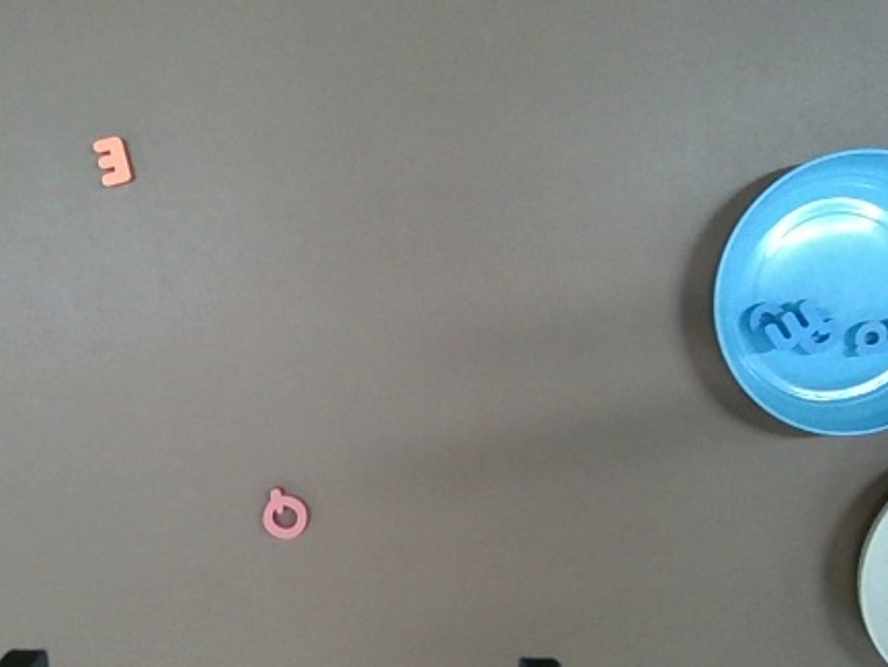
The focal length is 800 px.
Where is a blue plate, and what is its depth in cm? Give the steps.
Position in the image: (850, 282)
Endpoints: (849, 150), (849, 434)
Span in the image = 434 - 150 = 284 px
True span ≈ 19.7 cm
Distance = focal length · true span / span in the image = 800 · 19.7 / 284 = 55.5 cm
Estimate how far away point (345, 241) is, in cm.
56.9
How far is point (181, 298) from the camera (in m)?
0.575
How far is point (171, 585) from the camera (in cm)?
60.6
